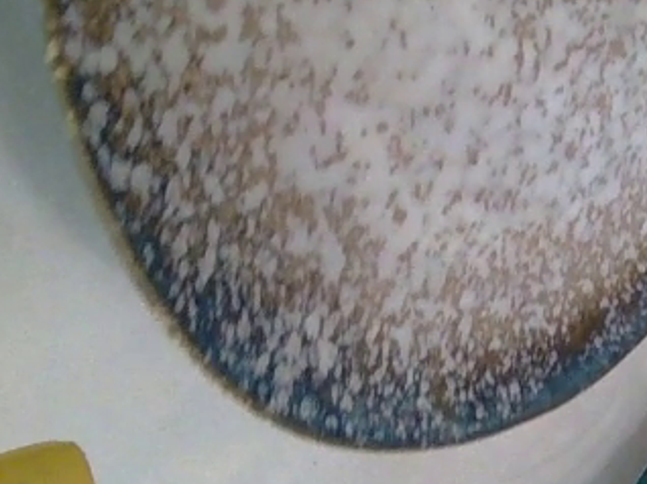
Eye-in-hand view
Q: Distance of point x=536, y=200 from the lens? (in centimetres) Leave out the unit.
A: 17.6
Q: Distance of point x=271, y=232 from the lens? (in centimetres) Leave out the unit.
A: 12.6
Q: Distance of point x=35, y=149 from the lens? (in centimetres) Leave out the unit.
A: 10.9
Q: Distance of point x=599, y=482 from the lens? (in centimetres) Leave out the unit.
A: 34.5
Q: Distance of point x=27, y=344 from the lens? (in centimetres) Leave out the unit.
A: 12.4
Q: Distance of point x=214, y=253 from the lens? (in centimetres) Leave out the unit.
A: 11.6
